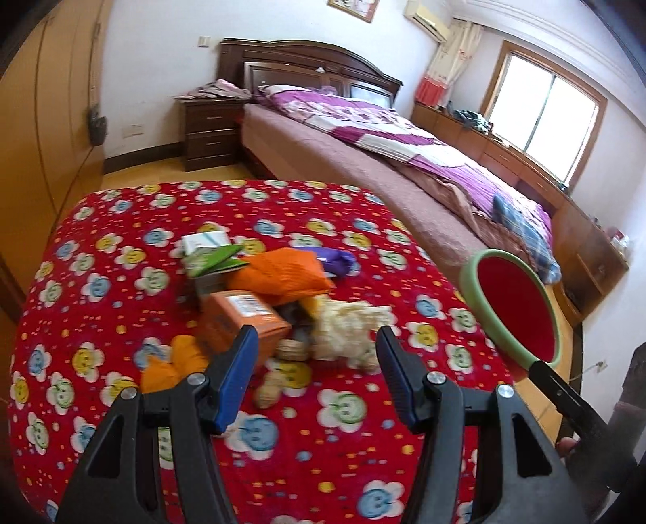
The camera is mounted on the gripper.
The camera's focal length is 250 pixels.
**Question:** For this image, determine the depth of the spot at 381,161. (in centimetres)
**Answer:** Somewhere near 99.2 cm.

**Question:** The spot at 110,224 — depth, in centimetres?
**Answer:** I'd estimate 24.8 cm.

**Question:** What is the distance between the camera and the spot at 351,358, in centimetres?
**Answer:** About 20.9 cm from the camera.

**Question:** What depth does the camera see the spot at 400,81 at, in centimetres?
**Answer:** Depth: 224.8 cm.

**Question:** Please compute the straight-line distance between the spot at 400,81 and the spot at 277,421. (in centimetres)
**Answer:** Approximately 329.1 cm.

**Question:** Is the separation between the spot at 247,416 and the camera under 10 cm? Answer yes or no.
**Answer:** no

